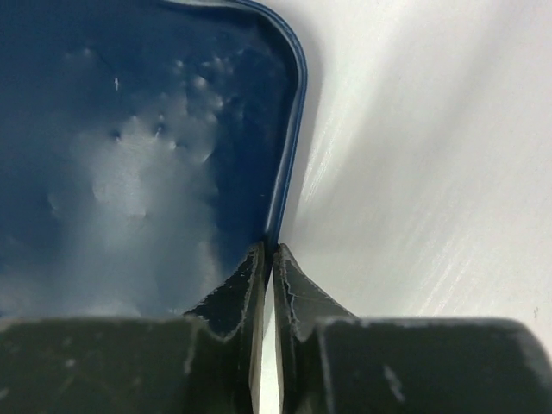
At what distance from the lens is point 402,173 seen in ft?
0.459

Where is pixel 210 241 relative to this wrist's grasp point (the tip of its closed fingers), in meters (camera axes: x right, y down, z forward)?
(-0.024, -0.003, 0.003)

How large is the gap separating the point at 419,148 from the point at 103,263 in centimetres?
13.8

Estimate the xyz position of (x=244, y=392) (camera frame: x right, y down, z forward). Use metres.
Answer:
(-0.005, 0.031, 0.061)

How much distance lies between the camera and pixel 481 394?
0.030m

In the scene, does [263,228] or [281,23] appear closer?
[281,23]

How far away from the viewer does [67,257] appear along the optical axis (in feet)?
0.530

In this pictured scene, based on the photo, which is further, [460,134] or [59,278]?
[59,278]

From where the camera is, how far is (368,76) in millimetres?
130

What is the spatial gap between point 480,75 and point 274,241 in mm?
94

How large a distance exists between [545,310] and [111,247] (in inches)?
7.16

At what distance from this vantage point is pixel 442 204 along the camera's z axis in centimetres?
14.2

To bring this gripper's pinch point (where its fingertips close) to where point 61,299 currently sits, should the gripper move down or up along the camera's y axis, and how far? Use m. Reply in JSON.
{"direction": "down", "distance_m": 0.025}

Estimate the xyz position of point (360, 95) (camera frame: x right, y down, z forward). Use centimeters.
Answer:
(3.0, -4.0, 13.3)

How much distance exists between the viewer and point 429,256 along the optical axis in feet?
0.489

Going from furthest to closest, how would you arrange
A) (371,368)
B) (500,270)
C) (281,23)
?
(500,270)
(281,23)
(371,368)

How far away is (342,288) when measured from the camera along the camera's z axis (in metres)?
0.157

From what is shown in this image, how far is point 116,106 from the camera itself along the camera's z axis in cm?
14.0

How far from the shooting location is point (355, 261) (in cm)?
15.3

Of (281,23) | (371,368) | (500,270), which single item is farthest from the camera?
(500,270)

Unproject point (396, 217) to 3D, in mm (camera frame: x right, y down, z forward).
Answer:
(47, 4, 145)

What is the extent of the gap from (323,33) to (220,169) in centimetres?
6.1

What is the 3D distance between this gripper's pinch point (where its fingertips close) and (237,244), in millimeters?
13

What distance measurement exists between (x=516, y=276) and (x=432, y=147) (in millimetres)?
64

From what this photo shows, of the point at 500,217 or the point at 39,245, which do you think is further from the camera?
the point at 39,245

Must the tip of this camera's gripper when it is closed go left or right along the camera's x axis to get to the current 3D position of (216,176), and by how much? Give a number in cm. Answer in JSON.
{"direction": "left", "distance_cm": 2.0}

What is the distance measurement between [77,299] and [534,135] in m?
0.197
